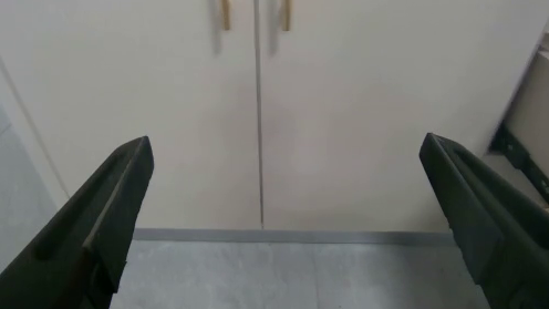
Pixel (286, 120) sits 554 millimetres from the camera.
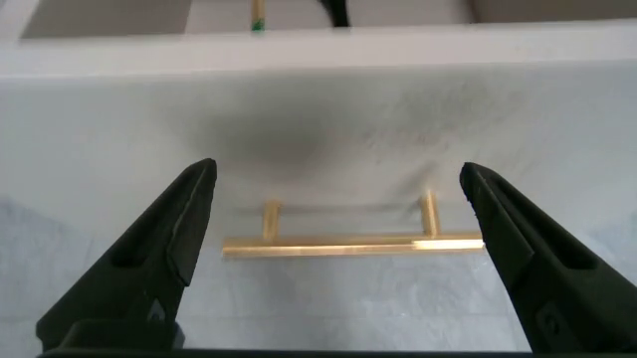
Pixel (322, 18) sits 328 millimetres from the camera.
